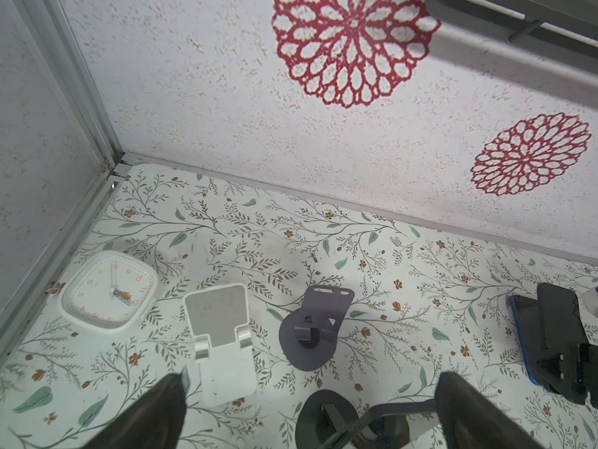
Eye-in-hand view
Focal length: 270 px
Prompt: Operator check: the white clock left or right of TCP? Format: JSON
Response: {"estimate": "left"}

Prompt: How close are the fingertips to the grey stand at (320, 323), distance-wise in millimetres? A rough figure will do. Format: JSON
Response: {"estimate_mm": 247}

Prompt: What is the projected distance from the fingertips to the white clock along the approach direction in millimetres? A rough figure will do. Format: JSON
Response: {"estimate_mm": 197}

